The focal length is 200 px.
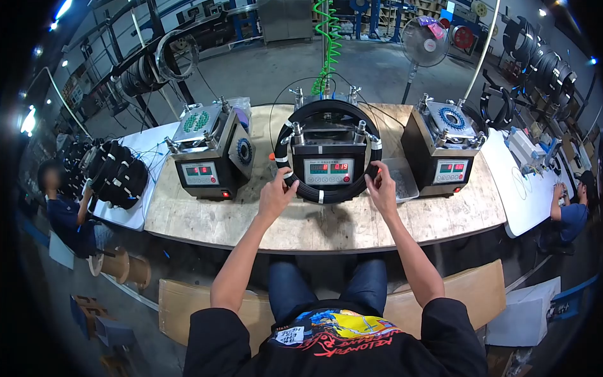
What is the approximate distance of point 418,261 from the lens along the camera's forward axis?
387 millimetres

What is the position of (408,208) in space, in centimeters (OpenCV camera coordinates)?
(40.1, 7.9, 65.3)

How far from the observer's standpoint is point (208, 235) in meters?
0.684

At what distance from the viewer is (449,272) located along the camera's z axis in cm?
120.3

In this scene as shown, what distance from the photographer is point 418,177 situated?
607 mm

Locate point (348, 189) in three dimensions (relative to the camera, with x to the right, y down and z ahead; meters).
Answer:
(0.141, 0.004, 0.579)

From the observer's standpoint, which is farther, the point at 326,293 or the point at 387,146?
the point at 326,293

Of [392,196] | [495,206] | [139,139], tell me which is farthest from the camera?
[139,139]

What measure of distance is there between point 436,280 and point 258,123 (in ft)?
3.160

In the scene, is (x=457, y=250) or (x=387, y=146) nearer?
(x=387, y=146)

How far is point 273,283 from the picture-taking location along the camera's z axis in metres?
0.654

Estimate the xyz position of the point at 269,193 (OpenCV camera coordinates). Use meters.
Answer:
(-0.088, 0.015, 0.526)

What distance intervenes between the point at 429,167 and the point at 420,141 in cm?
11.0

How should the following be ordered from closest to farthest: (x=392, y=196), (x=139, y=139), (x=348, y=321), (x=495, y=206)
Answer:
(x=348, y=321) < (x=392, y=196) < (x=495, y=206) < (x=139, y=139)

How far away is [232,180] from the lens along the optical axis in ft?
2.287

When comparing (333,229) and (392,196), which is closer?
(392,196)

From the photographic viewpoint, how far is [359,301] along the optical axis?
0.544m

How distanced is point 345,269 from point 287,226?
0.826 meters

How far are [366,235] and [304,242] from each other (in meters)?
0.210

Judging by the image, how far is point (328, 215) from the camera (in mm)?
678

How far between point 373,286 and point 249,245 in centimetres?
45.5

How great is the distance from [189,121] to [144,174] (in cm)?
60.3

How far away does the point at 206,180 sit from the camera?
64.4 centimetres
